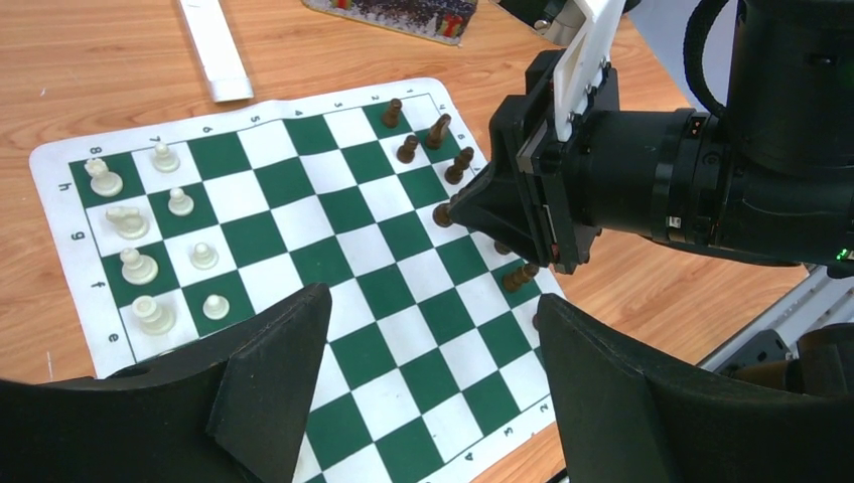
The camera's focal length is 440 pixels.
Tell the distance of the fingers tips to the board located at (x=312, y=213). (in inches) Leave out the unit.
8.6

